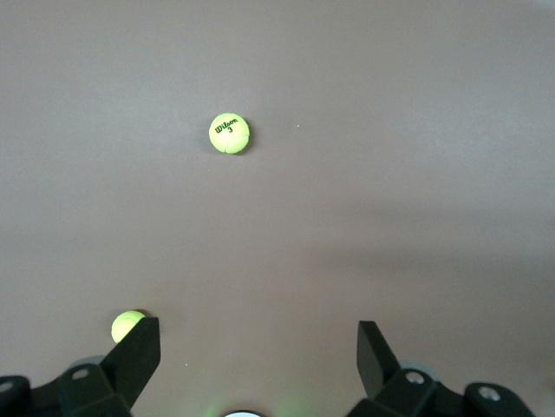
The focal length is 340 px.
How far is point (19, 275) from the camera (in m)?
0.67
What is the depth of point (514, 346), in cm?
68.0
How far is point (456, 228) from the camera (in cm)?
64.3
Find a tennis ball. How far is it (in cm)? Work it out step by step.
Location: (228, 132)
Endpoints: (209, 133), (249, 133)
Apparent span = 249 - 209 = 40 px
Physical span: about 6.8 cm
Distance = focal length * physical span / apparent span = 340 * 6.8 / 40 = 57.8 cm
